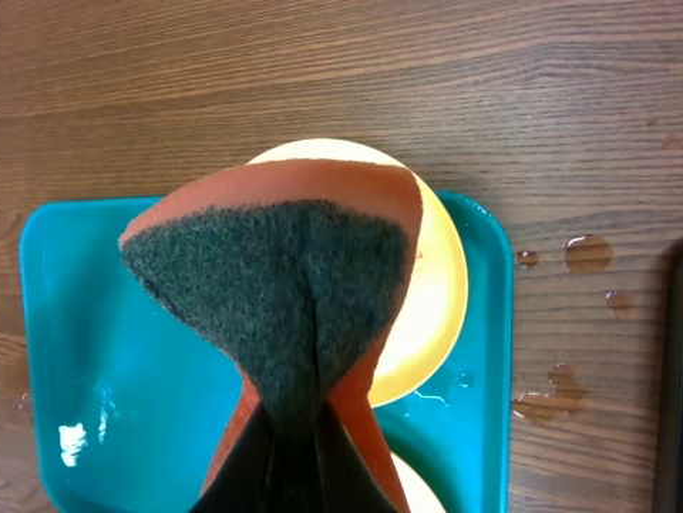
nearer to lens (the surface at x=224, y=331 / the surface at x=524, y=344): the surface at x=224, y=331
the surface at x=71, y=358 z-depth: 405 mm
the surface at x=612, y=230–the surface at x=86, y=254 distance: 400 mm
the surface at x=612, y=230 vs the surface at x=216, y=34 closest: the surface at x=612, y=230
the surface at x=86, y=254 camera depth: 389 mm
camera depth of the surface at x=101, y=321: 393 mm
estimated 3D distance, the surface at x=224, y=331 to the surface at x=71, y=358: 409 mm
